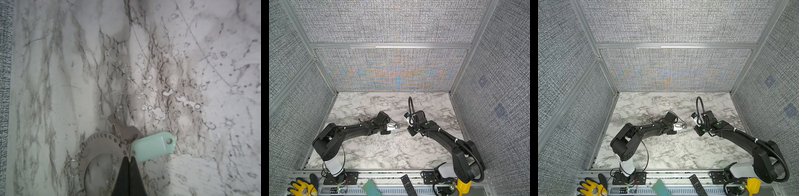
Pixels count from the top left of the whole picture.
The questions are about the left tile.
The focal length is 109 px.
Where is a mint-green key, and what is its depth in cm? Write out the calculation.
Pixel: (152, 146)
Opposite edges: (133, 152), (176, 139)
Span in the image = √((176 - 133)² + (152 - 139)²) = 45 px
Physical span ≈ 4.7 cm
Depth = focal length · physical span / span in the image = 109 · 4.7 / 45 = 11.4 cm
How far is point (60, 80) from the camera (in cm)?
20.9
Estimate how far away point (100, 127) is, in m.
0.161
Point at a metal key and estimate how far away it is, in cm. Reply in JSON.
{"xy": [124, 130], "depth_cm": 13.4}
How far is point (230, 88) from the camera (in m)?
0.095
